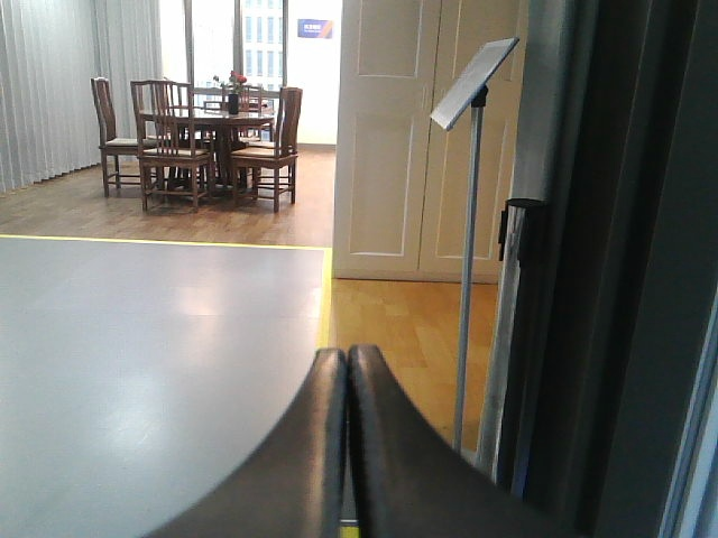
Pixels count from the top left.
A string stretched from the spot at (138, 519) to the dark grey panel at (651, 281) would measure 142 centimeters.
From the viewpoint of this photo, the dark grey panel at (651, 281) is 31 centimeters away.
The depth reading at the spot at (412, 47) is 264 centimeters.
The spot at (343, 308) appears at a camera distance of 259 centimeters.
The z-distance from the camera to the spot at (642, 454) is 33 centimeters.
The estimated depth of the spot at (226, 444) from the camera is 165 centimeters.
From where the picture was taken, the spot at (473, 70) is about 117 centimeters away.
